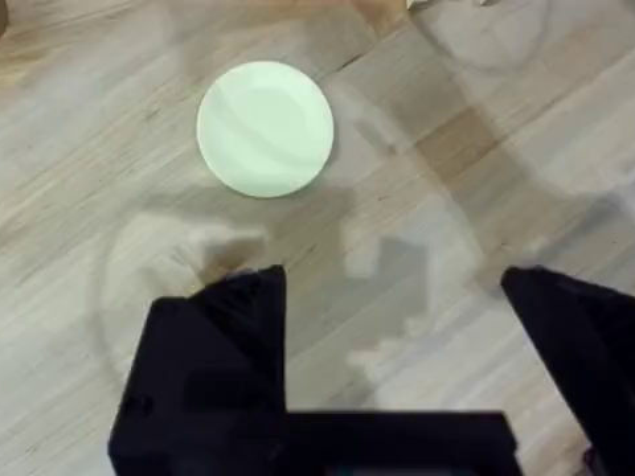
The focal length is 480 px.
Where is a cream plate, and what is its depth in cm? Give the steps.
Position in the image: (263, 128)
Endpoints: (196, 129), (335, 129)
Apparent span = 335 - 196 = 139 px
True span ≈ 11.7 cm
Depth = focal length · true span / apparent span = 480 · 11.7 / 139 = 40.4 cm
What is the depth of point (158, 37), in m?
0.406
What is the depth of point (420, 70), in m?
0.426
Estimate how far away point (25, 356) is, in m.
0.392
